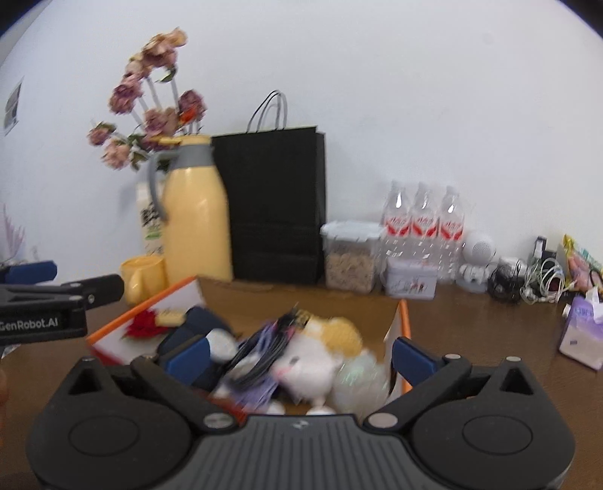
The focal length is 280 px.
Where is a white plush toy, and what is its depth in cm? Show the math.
Pixel: (306, 368)
Edges: (281, 356), (333, 381)
Size in the image = √((333 - 281)² + (381 - 356)²) = 58 px
Actual size ≈ 5.4 cm
Depth = focal length · actual size / size in the image = 280 · 5.4 / 58 = 26.1 cm
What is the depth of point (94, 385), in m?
0.065
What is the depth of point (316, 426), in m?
0.055
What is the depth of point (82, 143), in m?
0.762
